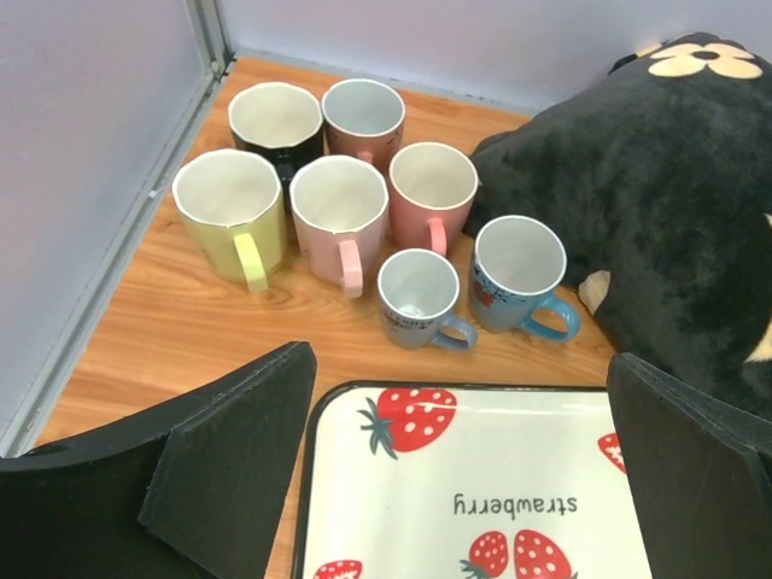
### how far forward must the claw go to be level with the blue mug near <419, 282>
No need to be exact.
220 millimeters more.

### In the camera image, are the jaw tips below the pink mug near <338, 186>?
Yes.

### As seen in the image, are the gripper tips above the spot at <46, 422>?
Yes.

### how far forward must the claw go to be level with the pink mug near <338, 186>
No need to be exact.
289 millimeters more.

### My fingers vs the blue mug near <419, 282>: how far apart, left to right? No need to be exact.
I'd say 39 millimeters left.

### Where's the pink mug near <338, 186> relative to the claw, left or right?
That's left.

